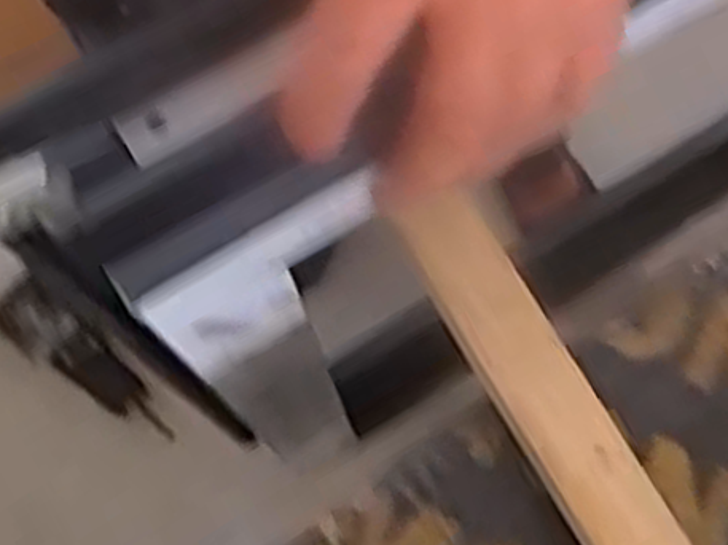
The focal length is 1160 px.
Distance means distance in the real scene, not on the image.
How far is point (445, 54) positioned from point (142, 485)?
91.4 centimetres

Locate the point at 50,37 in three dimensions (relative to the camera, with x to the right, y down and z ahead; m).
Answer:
(-0.403, -0.306, 1.538)

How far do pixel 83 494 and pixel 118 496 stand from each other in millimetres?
37

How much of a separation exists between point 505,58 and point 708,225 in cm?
12.8

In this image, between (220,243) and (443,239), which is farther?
(443,239)

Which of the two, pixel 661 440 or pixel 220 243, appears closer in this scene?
pixel 220 243

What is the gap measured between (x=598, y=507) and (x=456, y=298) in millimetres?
77

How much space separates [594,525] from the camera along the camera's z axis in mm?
349

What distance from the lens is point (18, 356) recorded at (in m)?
1.239

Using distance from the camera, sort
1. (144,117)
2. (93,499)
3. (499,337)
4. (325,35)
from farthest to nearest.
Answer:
1. (93,499)
2. (499,337)
3. (144,117)
4. (325,35)

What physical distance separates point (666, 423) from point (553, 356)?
46mm

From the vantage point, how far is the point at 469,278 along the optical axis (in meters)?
0.369

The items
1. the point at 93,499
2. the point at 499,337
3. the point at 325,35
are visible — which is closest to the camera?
the point at 325,35

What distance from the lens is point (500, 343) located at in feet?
1.196

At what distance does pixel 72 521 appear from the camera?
1.145 m

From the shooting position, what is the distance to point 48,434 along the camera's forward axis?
3.933 ft

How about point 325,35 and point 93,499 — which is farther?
point 93,499

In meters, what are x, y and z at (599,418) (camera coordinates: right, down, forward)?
(0.073, 0.045, 0.358)

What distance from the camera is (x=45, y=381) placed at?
3.995 ft

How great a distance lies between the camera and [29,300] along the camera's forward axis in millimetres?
1205

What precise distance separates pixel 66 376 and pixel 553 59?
98.2 centimetres

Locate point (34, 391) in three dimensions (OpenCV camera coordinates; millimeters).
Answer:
(-325, 116, 1218)

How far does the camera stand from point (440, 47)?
298mm
